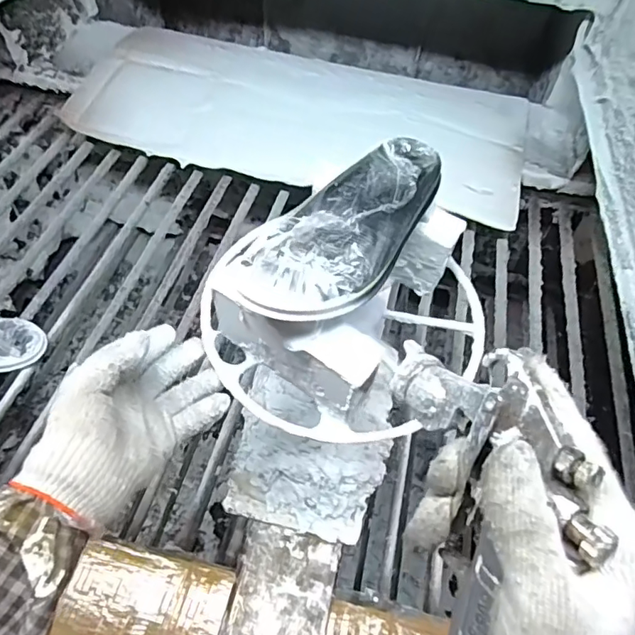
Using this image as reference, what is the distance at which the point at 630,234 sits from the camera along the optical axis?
30.63 inches

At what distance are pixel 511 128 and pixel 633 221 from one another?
482mm

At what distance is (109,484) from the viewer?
1.191ft

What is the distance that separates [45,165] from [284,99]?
0.582 meters

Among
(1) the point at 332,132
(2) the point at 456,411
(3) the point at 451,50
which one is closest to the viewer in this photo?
(2) the point at 456,411

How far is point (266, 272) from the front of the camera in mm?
369

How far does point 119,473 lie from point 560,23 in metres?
1.715

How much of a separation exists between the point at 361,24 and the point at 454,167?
35.50 inches

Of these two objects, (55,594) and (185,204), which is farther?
(185,204)

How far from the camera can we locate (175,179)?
1093 millimetres

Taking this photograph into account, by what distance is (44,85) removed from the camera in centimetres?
122.4

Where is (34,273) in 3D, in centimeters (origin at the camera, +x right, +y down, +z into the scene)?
(-71.2, -11.2, 128.7)

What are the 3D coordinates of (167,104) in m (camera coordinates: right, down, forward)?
(-0.347, -0.493, 1.185)

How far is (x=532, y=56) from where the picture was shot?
1.586 metres

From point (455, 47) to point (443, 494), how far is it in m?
1.697

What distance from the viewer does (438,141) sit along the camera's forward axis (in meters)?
1.082

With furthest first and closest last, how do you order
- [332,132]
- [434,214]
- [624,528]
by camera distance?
[332,132]
[434,214]
[624,528]

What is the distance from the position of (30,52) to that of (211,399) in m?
1.205

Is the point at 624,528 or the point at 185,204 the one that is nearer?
the point at 624,528

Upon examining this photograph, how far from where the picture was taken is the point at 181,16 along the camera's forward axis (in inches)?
72.36

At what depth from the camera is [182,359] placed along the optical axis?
0.476m

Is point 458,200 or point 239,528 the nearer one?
point 239,528

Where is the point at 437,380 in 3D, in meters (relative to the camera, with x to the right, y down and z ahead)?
(0.065, 0.034, 0.277)
